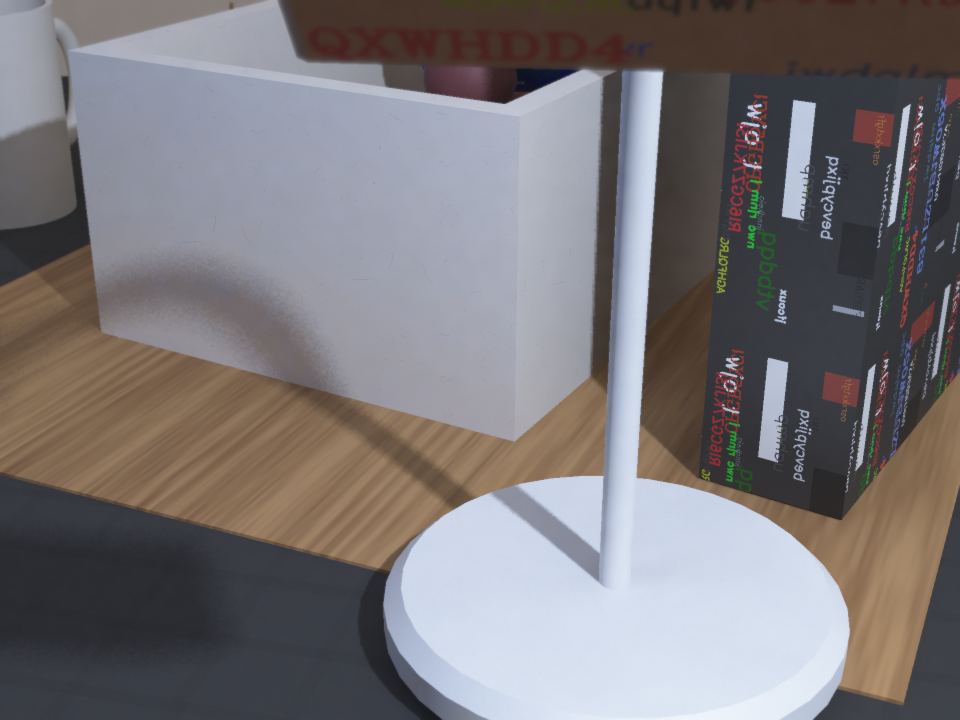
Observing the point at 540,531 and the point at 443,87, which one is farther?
the point at 443,87

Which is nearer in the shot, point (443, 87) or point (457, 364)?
point (457, 364)

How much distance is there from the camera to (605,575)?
385 millimetres

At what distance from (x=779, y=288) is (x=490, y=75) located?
226 millimetres

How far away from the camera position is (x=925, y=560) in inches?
17.03

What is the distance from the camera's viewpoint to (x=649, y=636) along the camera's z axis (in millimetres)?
366

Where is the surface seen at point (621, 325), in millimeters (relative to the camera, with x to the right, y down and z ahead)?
(35, -9, 347)

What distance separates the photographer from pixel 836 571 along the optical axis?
427mm

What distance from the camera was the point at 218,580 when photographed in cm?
42.3

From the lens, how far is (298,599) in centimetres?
41.4

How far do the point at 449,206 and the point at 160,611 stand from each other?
16.8 cm

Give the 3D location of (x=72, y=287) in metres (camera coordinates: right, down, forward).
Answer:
(-0.188, -0.033, 0.640)

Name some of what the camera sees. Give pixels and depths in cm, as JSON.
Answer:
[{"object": "mug", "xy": [34, 116], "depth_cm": 70.4}]

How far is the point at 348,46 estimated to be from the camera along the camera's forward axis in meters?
0.16

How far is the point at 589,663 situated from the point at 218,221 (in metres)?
0.26

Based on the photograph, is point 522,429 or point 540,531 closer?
point 540,531

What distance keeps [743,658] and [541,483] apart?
0.337 feet

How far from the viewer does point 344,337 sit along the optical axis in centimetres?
52.6
